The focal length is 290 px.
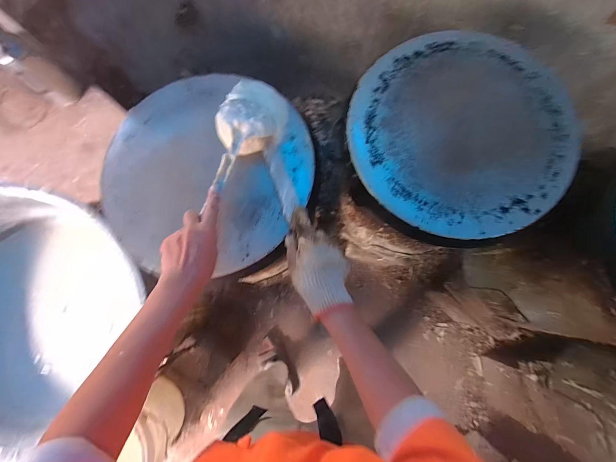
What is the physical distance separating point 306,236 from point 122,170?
34.9 cm

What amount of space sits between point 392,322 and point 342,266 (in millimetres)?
973

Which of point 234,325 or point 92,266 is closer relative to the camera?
point 92,266

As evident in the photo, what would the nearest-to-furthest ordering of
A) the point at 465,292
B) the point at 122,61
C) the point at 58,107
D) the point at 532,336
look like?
the point at 122,61 < the point at 465,292 < the point at 532,336 < the point at 58,107

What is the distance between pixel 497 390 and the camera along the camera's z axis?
1.110 meters

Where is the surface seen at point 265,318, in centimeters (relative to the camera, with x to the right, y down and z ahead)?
(-18.5, 38.1, 128.2)

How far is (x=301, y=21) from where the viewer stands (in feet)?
3.176

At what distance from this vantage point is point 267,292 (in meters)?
1.304

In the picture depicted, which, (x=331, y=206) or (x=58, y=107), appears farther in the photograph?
(x=58, y=107)

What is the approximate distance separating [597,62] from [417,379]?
1.146m

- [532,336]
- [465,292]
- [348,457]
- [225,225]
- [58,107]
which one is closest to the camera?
[348,457]

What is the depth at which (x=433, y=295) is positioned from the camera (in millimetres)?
1242

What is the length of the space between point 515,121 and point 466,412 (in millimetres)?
1168

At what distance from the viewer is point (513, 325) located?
0.846 meters

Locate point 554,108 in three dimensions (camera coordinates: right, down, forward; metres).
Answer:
(0.409, -0.204, 0.488)

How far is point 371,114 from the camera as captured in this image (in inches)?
20.01

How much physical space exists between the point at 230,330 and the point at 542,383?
1.101 meters

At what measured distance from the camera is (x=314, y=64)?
117.5 cm

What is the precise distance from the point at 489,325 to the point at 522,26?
84.4 centimetres

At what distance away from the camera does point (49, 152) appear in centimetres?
145.3

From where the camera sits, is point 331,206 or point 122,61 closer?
point 122,61

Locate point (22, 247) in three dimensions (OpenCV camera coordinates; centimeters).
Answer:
(-75.2, 4.3, 77.5)

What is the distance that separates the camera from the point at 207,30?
873 millimetres
